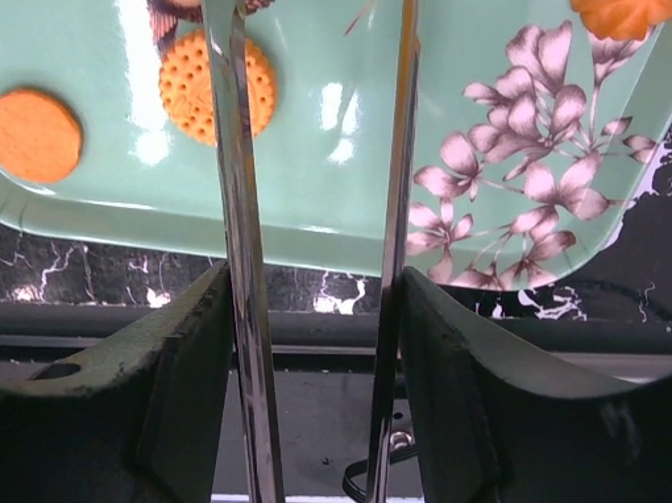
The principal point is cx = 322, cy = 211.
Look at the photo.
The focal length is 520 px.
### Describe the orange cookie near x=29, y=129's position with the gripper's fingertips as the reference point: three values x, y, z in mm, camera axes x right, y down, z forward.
(-125, -55, 72)

